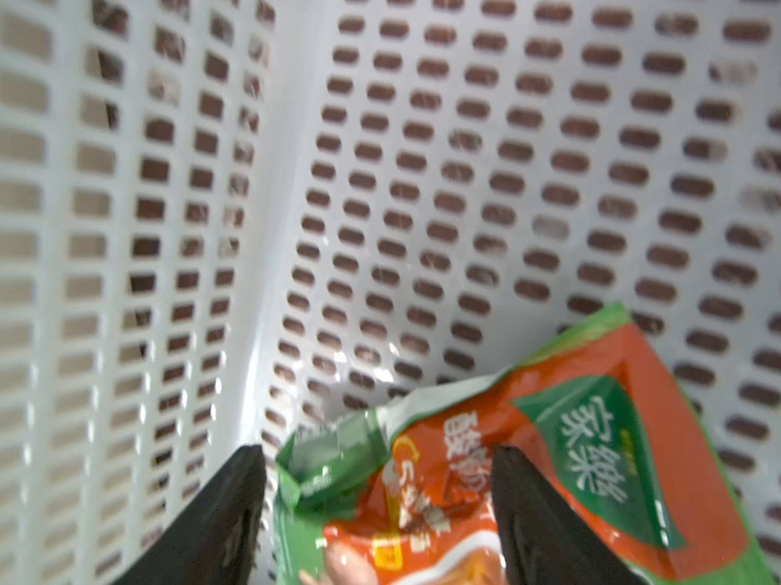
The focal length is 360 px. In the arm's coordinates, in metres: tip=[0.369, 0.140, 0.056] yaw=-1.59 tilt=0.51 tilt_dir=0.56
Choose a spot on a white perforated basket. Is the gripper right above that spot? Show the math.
White perforated basket: at (257, 188)
Spot straight below the gripper: (395, 427)
Offset right in the picture ≈ -0.051 m
Offset up in the picture ≈ 0.073 m
Picture right, in the arm's axes = (cos(yaw), sin(yaw)) = (cos(-1.59), sin(-1.59)) = (-0.019, -1.000)
Picture up, in the arm's axes = (-sin(yaw), cos(yaw)) = (1.000, -0.019)
Move = offset right · picture right + offset up · picture up = -0.051 · (-0.019, -1.000) + 0.073 · (1.000, -0.019) = (0.074, 0.050) m
New position = tip + move = (0.369, 0.140) + (0.074, 0.050) = (0.443, 0.190) m
Length of the move = √(0.074² + 0.050²) = 0.089 m
Lined up (within 0.02 m)? 0.089 ≥ 0.02, so no
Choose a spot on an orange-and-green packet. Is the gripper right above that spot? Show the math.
Orange-and-green packet: at (385, 504)
Spot straight below the gripper: (395, 427)
Offset right in the picture ≈ -0.003 m
Offset up in the picture ≈ -0.020 m
Picture right, in the arm's axes = (cos(yaw), sin(yaw)) = (cos(-1.59), sin(-1.59)) = (-0.019, -1.000)
Picture up, in the arm's axes = (-sin(yaw), cos(yaw)) = (1.000, -0.019)
Move = offset right · picture right + offset up · picture up = -0.003 · (-0.019, -1.000) + (-0.020) · (1.000, -0.019) = (-0.020, 0.003) m
New position = tip + move = (0.369, 0.140) + (-0.020, 0.003) = (0.349, 0.143) m
Length of the move = √((-0.020)² + 0.003²) = 0.02022 m
Lined up (within 0.02 m)? 0.02022 ≥ 0.02, so no
